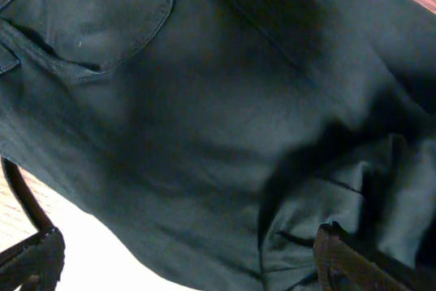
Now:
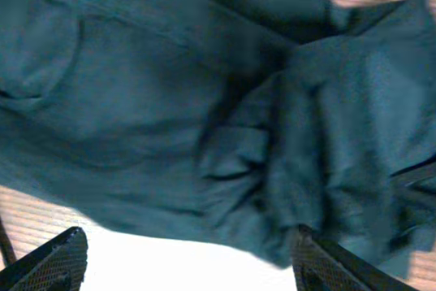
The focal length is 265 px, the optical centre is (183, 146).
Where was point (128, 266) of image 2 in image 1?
out of view
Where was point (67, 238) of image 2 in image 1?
on the gripper
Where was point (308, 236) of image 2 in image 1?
on the gripper
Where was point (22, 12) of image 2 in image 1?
out of view
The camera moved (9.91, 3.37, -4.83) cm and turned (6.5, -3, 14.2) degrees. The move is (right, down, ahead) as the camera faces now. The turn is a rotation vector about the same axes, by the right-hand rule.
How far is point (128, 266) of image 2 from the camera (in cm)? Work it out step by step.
In image 1: out of view, so can't triangulate
Estimated depth ~ 24.2 cm
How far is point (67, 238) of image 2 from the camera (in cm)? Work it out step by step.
In image 1: it moves with the camera, so can't triangulate
Estimated depth ~ 8.2 cm
